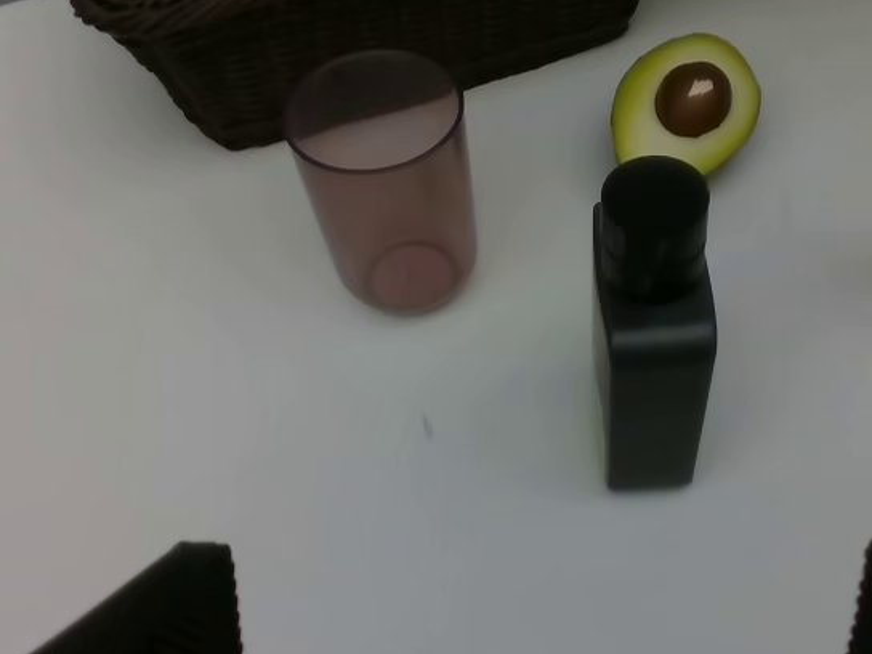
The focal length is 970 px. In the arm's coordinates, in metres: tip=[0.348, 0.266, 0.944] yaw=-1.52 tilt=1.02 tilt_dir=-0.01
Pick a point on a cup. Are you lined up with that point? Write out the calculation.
Cup: pixel (387, 185)
Where the gripper would land if lowered straight down: below the picture
Offset right in the picture ≈ -0.037 m
Offset up in the picture ≈ 0.197 m
Picture right, in the arm's axes = (cos(yaw), sin(yaw)) = (cos(-1.52), sin(-1.52)) = (0.051, -0.999)
Picture up, in the arm's axes = (-sin(yaw), cos(yaw)) = (0.999, 0.051)
Move = offset right × picture right + offset up × picture up = -0.037 × (0.051, -0.999) + 0.197 × (0.999, 0.051) = (0.195, 0.047) m
Target = tip + move = (0.348, 0.266) + (0.195, 0.047) = (0.543, 0.313) m
Length of the move = √(0.195² + 0.047²) = 0.201 m
Lined up (within 0.02 m)? 0.201 ≥ 0.02, so no
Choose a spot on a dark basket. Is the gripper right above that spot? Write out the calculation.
Dark basket: pixel (355, 10)
Where the gripper would land if lowered straight down: below the picture
Offset right in the picture ≈ -0.060 m
Offset up in the picture ≈ 0.331 m
Picture right, in the arm's axes = (cos(yaw), sin(yaw)) = (cos(-1.52), sin(-1.52)) = (0.051, -0.999)
Picture up, in the arm's axes = (-sin(yaw), cos(yaw)) = (0.999, 0.051)
Move = offset right × picture right + offset up × picture up = -0.060 × (0.051, -0.999) + 0.331 × (0.999, 0.051) = (0.328, 0.077) m
Target = tip + move = (0.348, 0.266) + (0.328, 0.077) = (0.676, 0.343) m
Length of the move = √(0.328² + 0.077²) = 0.337 m
Lined up (within 0.02 m)? 0.337 ≥ 0.02, so no
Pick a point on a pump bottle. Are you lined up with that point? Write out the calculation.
Pump bottle: pixel (653, 331)
Where the gripper would land if lowered straight down: below the picture
Offset right in the picture ≈ 0.048 m
Offset up in the picture ≈ 0.123 m
Picture right, in the arm's axes = (cos(yaw), sin(yaw)) = (cos(-1.52), sin(-1.52)) = (0.051, -0.999)
Picture up, in the arm's axes = (-sin(yaw), cos(yaw)) = (0.999, 0.051)
Move = offset right × picture right + offset up × picture up = 0.048 × (0.051, -0.999) + 0.123 × (0.999, 0.051) = (0.125, -0.042) m
Target = tip + move = (0.348, 0.266) + (0.125, -0.042) = (0.473, 0.224) m
Length of the move = √(0.125² + (-0.042)²) = 0.132 m
Lined up (within 0.02 m)? 0.132 ≥ 0.02, so no
